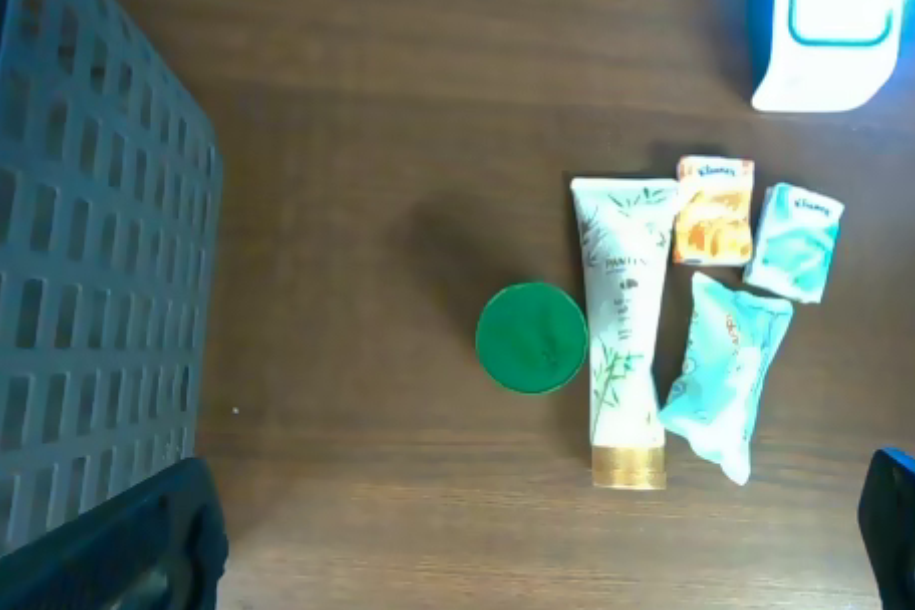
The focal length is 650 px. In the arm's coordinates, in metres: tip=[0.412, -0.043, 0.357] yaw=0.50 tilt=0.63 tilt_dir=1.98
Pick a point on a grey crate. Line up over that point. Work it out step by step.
Grey crate: pixel (43, 301)
Where the gripper would land: (511, 399)
Error right in the image ~ -0.189 m
Error up in the image ~ 0.044 m
Image right, in the arm's axes = (cos(yaw), sin(yaw)) = (cos(0.50), sin(0.50)) = (0.878, 0.479)
Image up, in the arm's axes = (-sin(yaw), cos(yaw)) = (-0.479, 0.878)
Move = error right * image right + error up * image up = -0.189 * (0.878, 0.479) + 0.044 * (-0.479, 0.878) = (-0.187, -0.052) m
Goal = tip + move = (0.412, -0.043) + (-0.187, -0.052) = (0.225, -0.095) m
Distance to move = sqrt((-0.187)**2 + (-0.052)**2) = 0.194 m
Lined up already (within 0.02 m)? 0.194 >= 0.02, so no
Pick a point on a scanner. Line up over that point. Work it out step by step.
Scanner: pixel (825, 7)
Where the gripper would land: (511, 399)
Error right in the image ~ 0.207 m
Error up in the image ~ 0.262 m
Image right, in the arm's axes = (cos(yaw), sin(yaw)) = (cos(0.50), sin(0.50)) = (0.878, 0.479)
Image up, in the arm's axes = (-sin(yaw), cos(yaw)) = (-0.479, 0.878)
Move = error right * image right + error up * image up = 0.207 * (0.878, 0.479) + 0.262 * (-0.479, 0.878) = (0.056, 0.329) m
Goal = tip + move = (0.412, -0.043) + (0.056, 0.329) = (0.468, 0.286) m
Distance to move = sqrt(0.056**2 + 0.329**2) = 0.334 m
Lined up already (within 0.02 m)? 0.334 >= 0.02, so no
